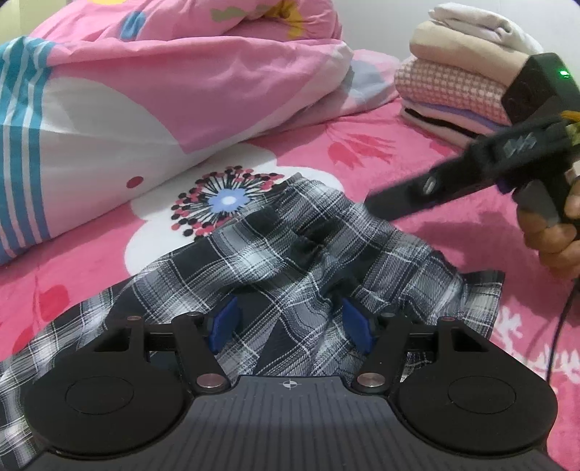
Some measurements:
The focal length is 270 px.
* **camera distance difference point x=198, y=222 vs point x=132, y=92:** 73 mm.
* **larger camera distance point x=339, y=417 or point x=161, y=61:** Point x=161, y=61.
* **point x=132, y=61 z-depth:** 182 mm.
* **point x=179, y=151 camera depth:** 273 mm.
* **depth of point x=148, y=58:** 189 mm.
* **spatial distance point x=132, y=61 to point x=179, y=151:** 118 mm.
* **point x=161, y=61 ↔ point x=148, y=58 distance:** 15 mm.
